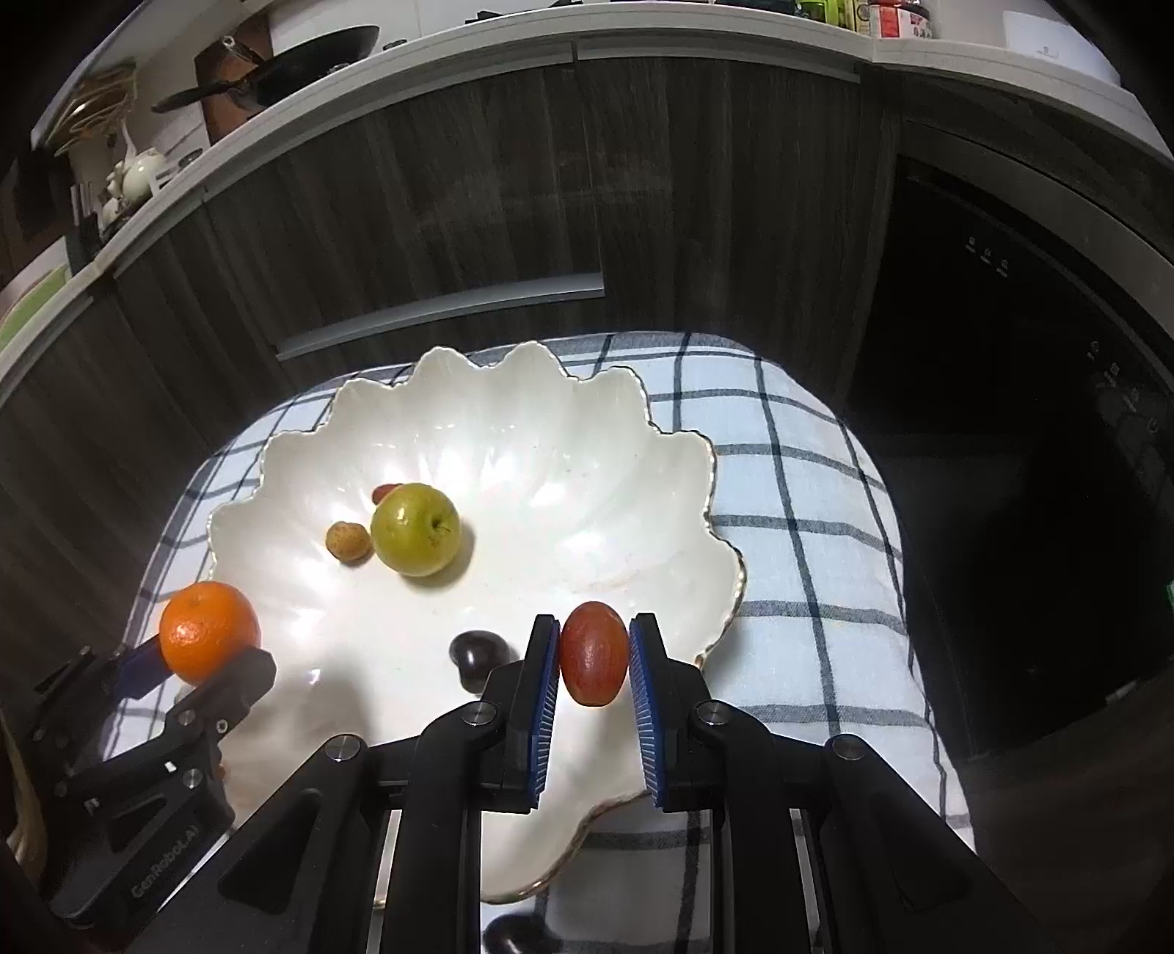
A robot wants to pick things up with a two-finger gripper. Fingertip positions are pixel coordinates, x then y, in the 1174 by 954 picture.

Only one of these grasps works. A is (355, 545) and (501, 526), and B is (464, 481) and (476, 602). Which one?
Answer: A

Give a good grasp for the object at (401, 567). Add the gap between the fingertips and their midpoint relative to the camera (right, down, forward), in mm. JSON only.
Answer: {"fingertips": [[352, 567], [500, 523]], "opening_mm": 88, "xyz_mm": [-90, 22, 226]}

